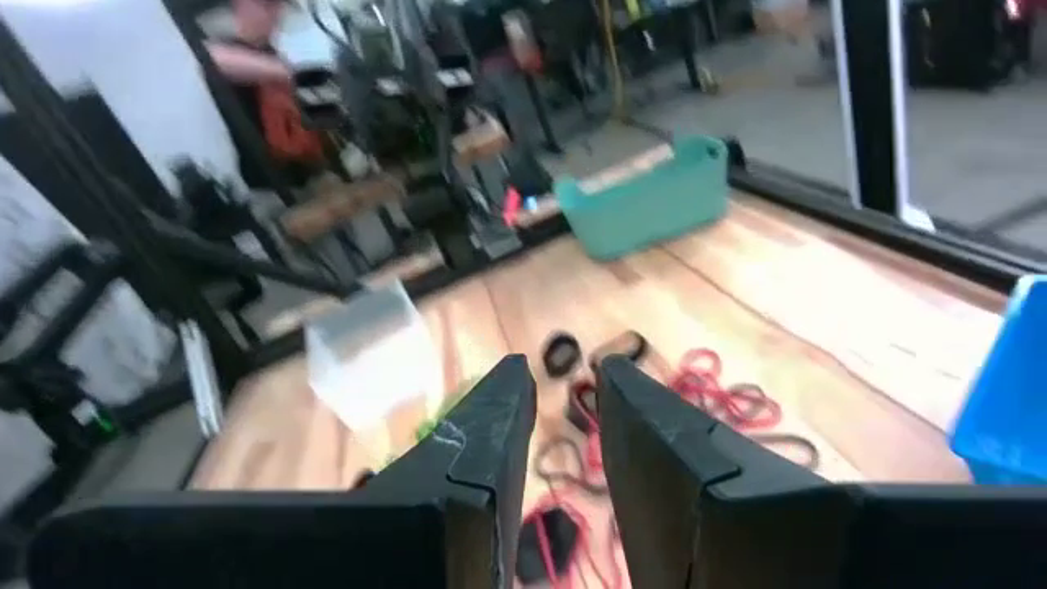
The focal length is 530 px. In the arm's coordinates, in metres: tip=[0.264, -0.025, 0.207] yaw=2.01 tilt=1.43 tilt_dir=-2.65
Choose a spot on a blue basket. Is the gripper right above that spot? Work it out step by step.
Blue basket: at (1002, 424)
Spot straight below the gripper: below the picture
Error right in the picture ≈ 0.178 m
Error up in the picture ≈ 0.118 m
Picture right, in the arm's axes = (cos(yaw), sin(yaw)) = (cos(2.01), sin(2.01)) = (-0.425, 0.905)
Picture up, in the arm's axes = (-sin(yaw), cos(yaw)) = (-0.905, -0.425)
Move = error right × picture right + error up × picture up = 0.178 × (-0.425, 0.905) + 0.118 × (-0.905, -0.425) = (-0.182, 0.111) m
New position = tip + move = (0.264, -0.025) + (-0.182, 0.111) = (0.082, 0.086) m
Distance to move = √((-0.182)² + 0.111²) = 0.213 m
Lined up (within 0.02 m)? 0.213 ≥ 0.02, so no
